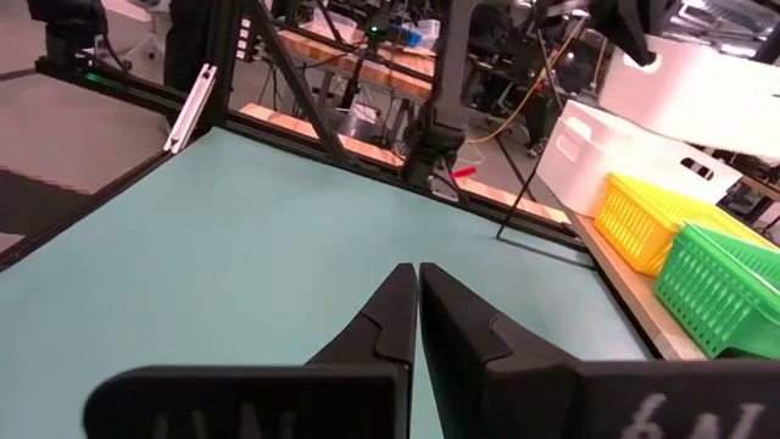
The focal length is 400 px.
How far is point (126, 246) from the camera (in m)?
0.39
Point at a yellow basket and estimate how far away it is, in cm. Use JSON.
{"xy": [646, 212], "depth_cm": 39.2}
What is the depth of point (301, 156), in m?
0.69
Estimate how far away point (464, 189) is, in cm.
77.1
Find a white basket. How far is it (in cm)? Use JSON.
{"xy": [700, 96], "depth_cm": 37.5}
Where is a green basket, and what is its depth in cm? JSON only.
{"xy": [719, 279], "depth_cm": 29.7}
